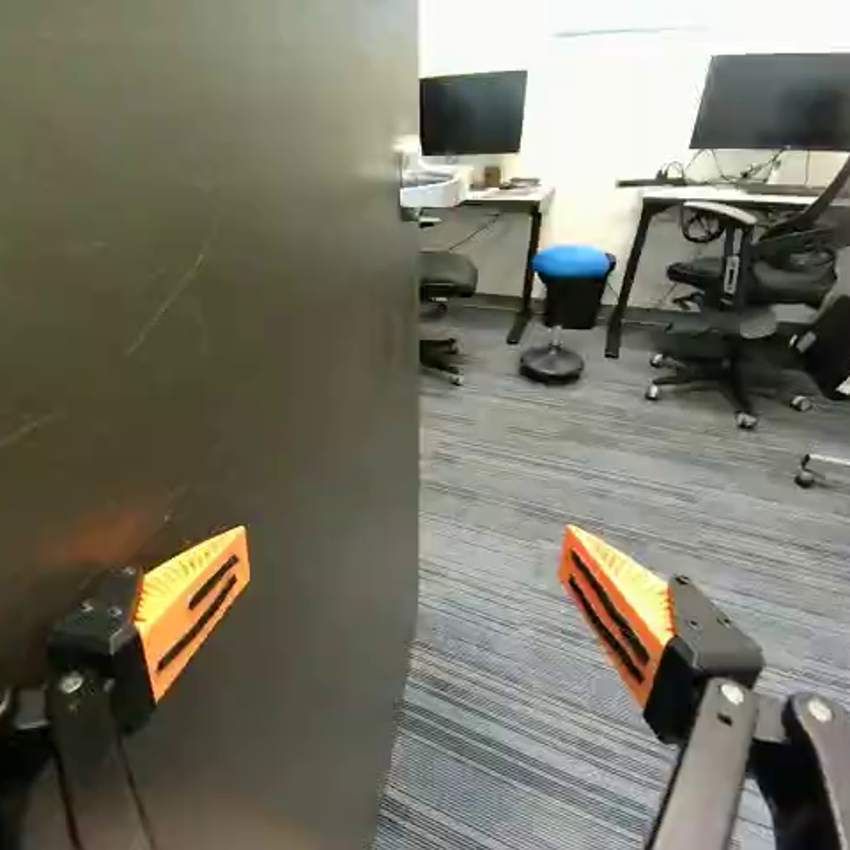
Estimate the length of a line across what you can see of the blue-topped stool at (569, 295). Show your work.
Real span ≈ 60.4 cm
Edges: (559, 382), (576, 245)
Span in pixels = √((576 - 559)² + (382 - 245)²) = 138 px
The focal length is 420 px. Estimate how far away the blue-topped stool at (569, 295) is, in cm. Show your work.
Distance from the camera = focal length × real span / span in pixels = 420 × 60.4 / 138 = 183.8 cm
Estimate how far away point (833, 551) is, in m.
1.224
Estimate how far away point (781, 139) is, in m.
1.855
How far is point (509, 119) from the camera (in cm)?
220.6
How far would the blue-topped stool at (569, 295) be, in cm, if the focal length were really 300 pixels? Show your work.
Distance from the camera = focal length × real span / span in pixels = 300 × 60.4 / 138 = 131.3 cm
